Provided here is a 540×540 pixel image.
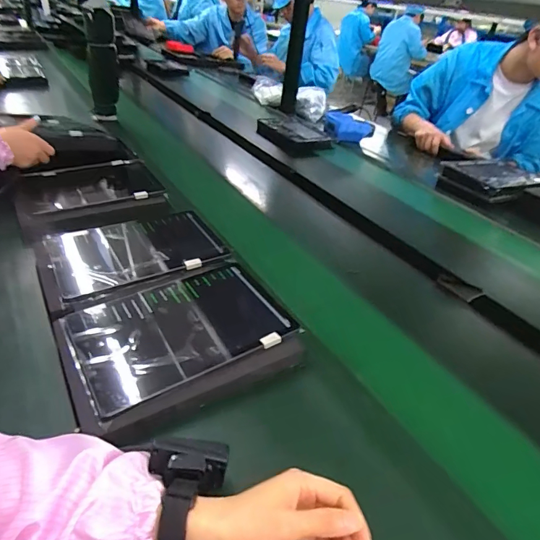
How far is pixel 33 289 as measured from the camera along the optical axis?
2.051ft

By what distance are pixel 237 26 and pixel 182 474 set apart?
8.704ft

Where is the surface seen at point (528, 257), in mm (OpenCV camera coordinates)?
(586, -31, 957)

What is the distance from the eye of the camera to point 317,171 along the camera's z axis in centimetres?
128.0

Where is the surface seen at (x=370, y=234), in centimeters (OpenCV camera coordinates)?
(22.2, -8.1, 91.9)

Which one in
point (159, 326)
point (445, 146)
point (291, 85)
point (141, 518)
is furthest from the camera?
point (291, 85)

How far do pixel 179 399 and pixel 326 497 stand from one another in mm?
179

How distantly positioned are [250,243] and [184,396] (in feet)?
2.116

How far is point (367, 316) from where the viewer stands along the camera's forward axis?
24.31 inches

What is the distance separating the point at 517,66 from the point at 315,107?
694mm

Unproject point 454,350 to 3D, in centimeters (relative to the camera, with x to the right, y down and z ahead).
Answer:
(28.8, 12.5, 66.1)

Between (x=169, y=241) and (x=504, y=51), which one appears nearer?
(x=169, y=241)

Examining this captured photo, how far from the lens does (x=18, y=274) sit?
0.651m

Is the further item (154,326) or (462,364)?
(462,364)

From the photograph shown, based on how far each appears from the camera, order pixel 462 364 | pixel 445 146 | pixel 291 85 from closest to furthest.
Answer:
pixel 462 364 → pixel 445 146 → pixel 291 85

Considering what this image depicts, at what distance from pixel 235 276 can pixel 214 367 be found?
0.173 m

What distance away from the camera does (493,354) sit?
64.0cm

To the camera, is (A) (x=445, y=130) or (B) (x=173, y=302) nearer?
(B) (x=173, y=302)

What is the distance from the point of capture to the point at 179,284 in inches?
22.94

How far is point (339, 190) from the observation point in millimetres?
1306

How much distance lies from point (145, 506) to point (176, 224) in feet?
1.595

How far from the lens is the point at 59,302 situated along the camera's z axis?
21.24 inches

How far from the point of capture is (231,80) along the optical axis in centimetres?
218.8
